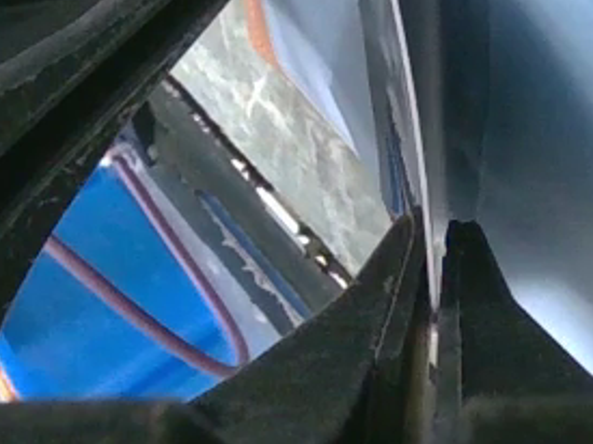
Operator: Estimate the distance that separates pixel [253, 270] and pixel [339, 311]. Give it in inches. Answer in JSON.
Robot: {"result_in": 11.4}
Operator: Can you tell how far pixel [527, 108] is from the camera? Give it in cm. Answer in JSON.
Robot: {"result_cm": 12.5}
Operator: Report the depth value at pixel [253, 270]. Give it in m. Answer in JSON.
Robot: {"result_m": 0.392}
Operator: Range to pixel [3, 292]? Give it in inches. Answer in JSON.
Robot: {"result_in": 7.3}
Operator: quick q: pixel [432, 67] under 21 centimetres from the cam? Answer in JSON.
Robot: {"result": true}
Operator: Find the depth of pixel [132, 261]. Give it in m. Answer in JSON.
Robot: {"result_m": 0.608}
